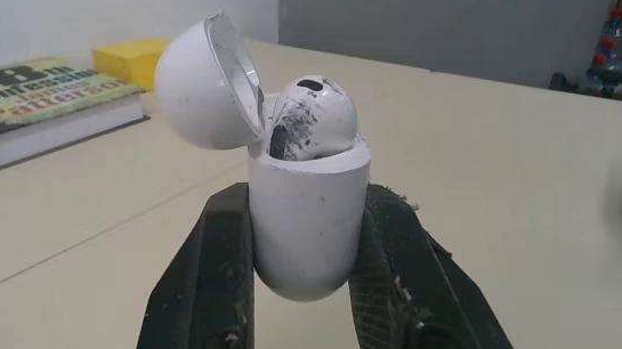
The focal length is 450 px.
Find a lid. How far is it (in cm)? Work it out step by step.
Position in the image: (209, 96)
Endpoints: (184, 32), (232, 147)
Apparent span = sqrt((232 - 184)^2 + (147 - 32)^2) = 125 px
Real span ≈ 1.9 cm
Distance = focal length * real span / apparent span = 450 * 1.9 / 125 = 6.8 cm
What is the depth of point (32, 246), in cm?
29.4
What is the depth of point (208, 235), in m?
0.070
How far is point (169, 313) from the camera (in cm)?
6.2
